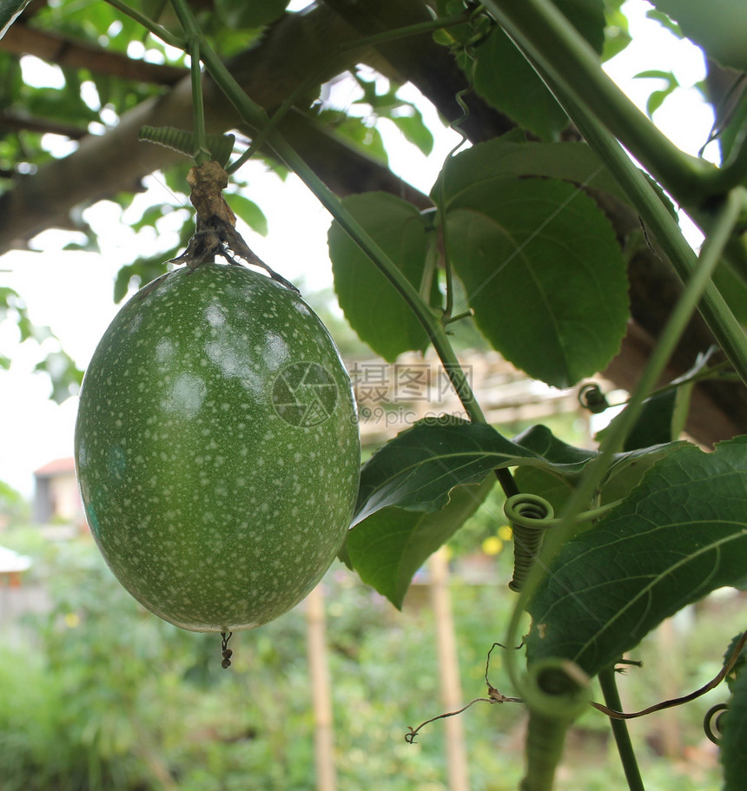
real length of the spiral tendril at <526, 532>: 2.1 centimetres
nearer of the green leaf at <540, 274> and the spiral tendril at <526, 532>: the spiral tendril
the green passion fruit at <218, 448> width across: 6.4 centimetres
gripper opening for the green leaf at <540, 274>: 4.7 centimetres
